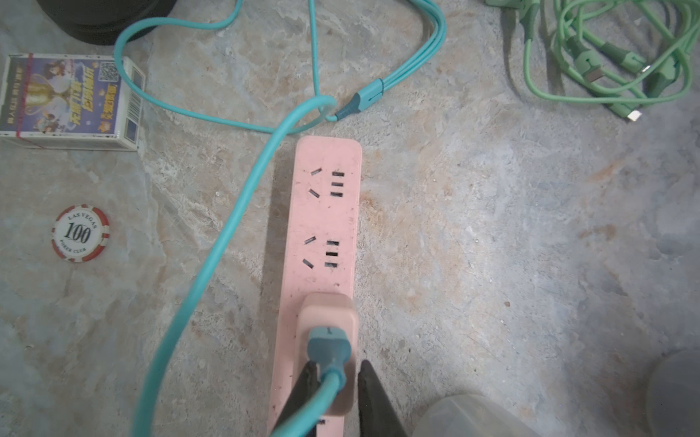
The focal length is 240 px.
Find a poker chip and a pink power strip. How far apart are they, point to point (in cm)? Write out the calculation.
Poker chip: at (80, 233), depth: about 16.8 cm
Pink power strip: at (325, 211), depth: about 14.5 cm
Offset across the image: about 17.0 cm
Depth offset = 16.8 - 14.5 = 2.3 cm
Distance = sqrt(offset across the image^2 + depth offset^2) = sqrt(17.0^2 + 2.3^2) = 17.2 cm
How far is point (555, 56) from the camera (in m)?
0.196
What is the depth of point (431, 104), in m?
0.188
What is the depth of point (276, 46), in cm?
19.0
